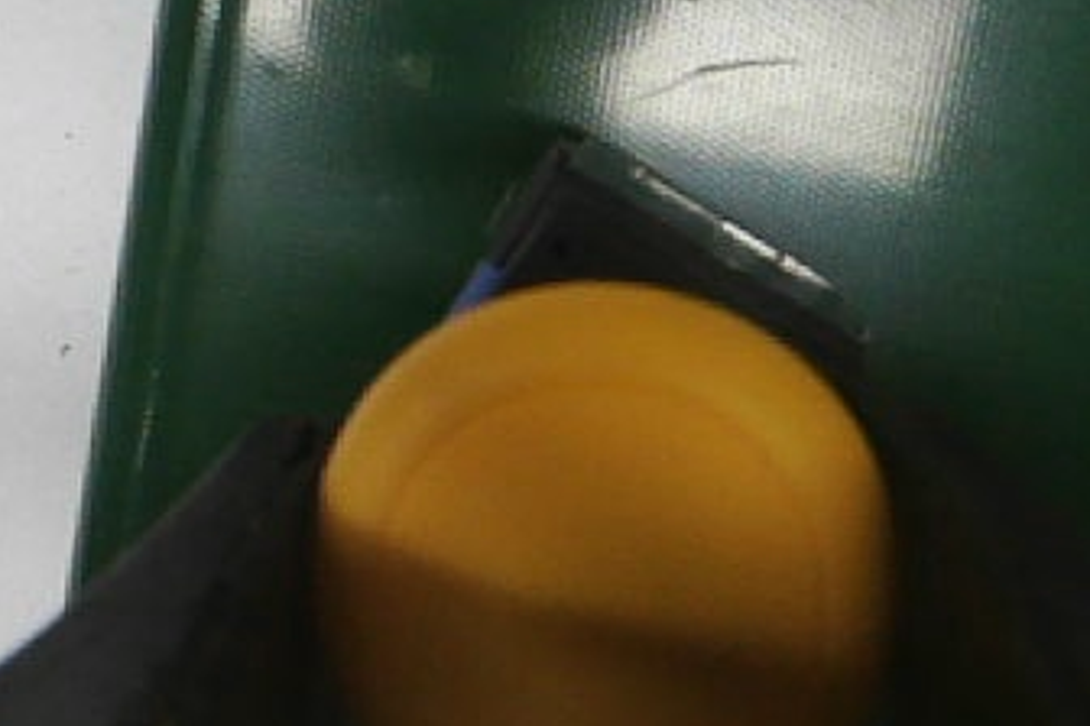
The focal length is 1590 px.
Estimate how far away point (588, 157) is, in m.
0.159
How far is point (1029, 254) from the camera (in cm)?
19.0
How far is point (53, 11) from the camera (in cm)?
25.2
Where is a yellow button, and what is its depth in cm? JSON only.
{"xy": [601, 526], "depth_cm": 10.7}
